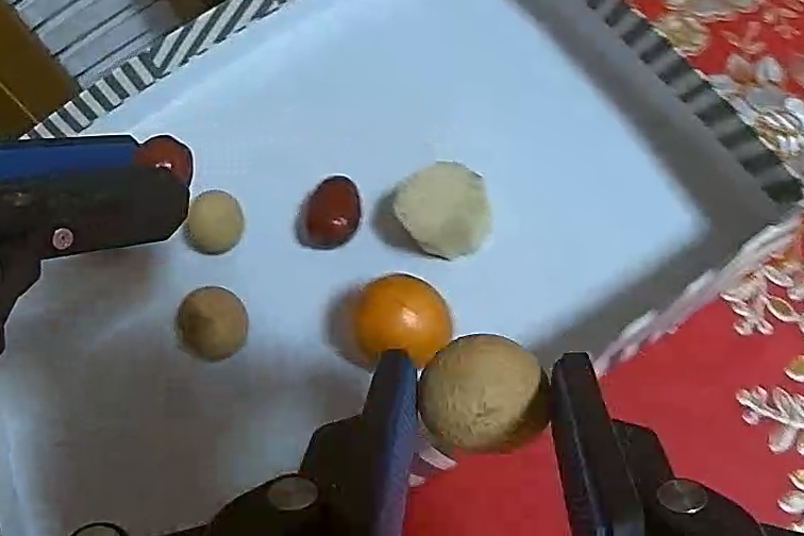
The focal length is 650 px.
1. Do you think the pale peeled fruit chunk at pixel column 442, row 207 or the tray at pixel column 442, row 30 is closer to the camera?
the pale peeled fruit chunk
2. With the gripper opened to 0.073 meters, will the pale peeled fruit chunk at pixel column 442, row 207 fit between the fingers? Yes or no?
yes
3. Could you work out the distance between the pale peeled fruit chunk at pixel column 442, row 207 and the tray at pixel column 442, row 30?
10.9 centimeters
